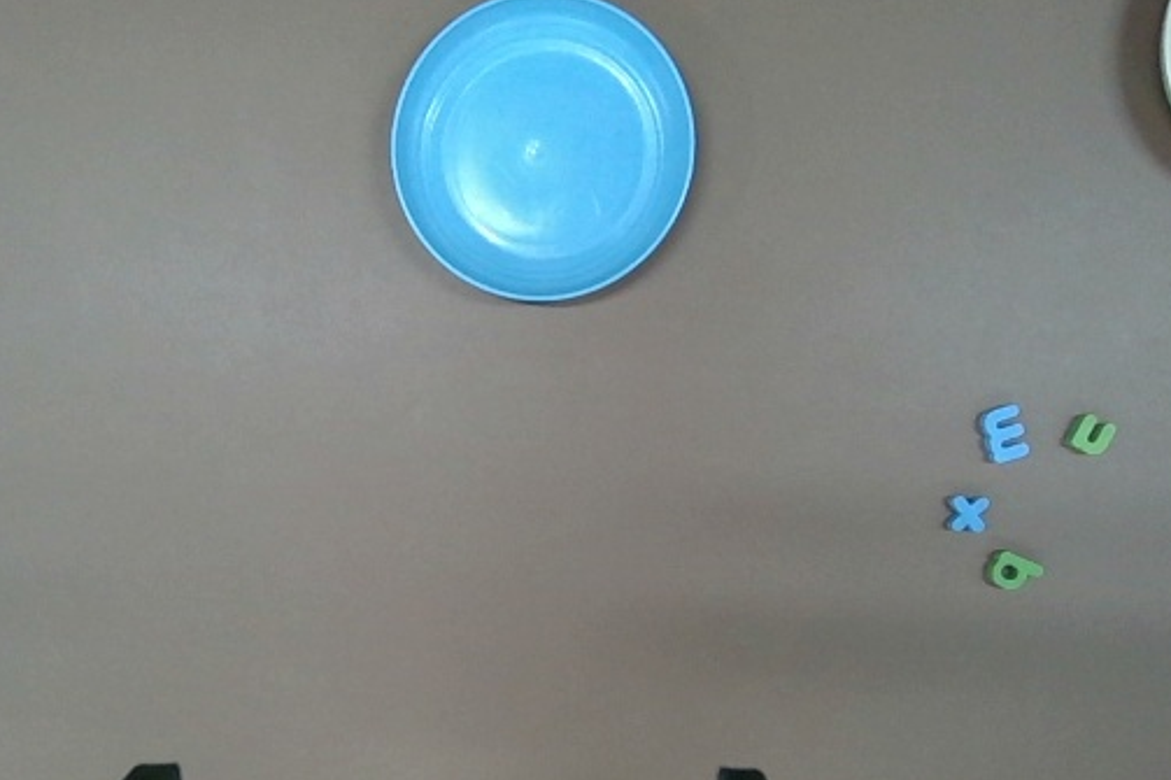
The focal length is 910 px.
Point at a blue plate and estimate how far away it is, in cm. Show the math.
Pixel: (541, 147)
Opposite edges: (392, 146), (694, 146)
Apparent size = 694 − 392 = 302 px
Real size ≈ 20.0 cm
Distance from the camera = focal length × real size ÷ apparent size = 910 × 20.0 ÷ 302 = 60.3 cm
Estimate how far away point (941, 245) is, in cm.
60.8
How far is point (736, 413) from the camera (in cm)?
62.8
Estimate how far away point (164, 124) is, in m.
0.63
